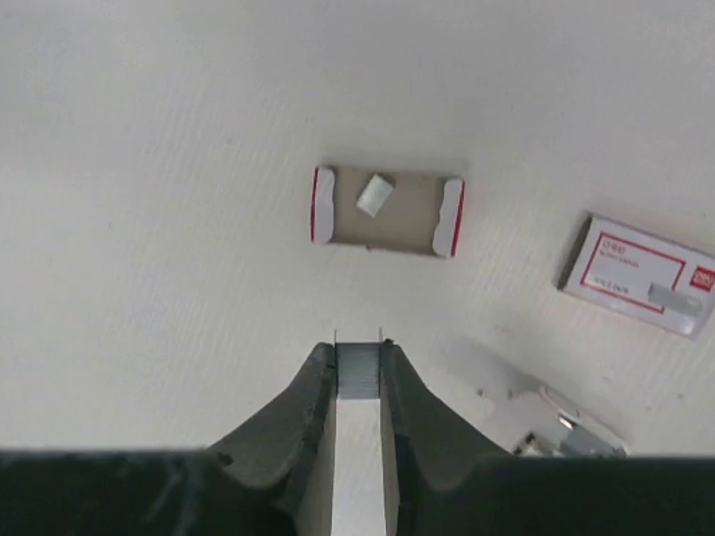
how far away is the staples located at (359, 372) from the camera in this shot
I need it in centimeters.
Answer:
14.6 centimeters
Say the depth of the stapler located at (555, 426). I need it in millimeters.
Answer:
286 millimeters
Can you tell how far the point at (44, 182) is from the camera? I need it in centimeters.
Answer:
30.2 centimeters
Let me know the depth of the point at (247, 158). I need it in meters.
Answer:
0.285 meters
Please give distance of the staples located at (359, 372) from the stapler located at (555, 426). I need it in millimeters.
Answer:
184 millimeters
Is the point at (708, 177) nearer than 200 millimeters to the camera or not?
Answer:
no
